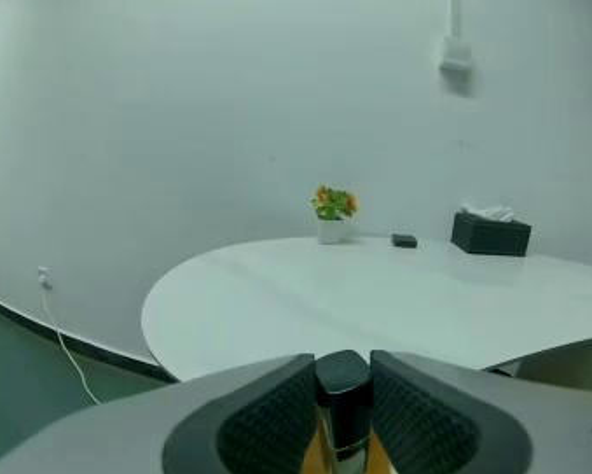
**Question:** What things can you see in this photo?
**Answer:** There is a white table with a potted plant, a small black object and a black tissue box, plus a wall socket with a white cord, and a gripper holding a dark-topped item.

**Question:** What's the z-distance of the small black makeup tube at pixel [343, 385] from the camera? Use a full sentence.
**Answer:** The camera depth at the small black makeup tube at pixel [343, 385] is 10.0 cm.

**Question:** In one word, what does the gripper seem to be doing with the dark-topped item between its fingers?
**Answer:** Holding

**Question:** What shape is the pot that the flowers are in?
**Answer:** It is roughly square-sided, like a small cube.

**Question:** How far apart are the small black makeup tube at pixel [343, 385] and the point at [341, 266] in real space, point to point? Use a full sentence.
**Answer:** Measured point to point, the small black makeup tube at pixel [343, 385] and the point at [341, 266] are 45.1 cm apart.

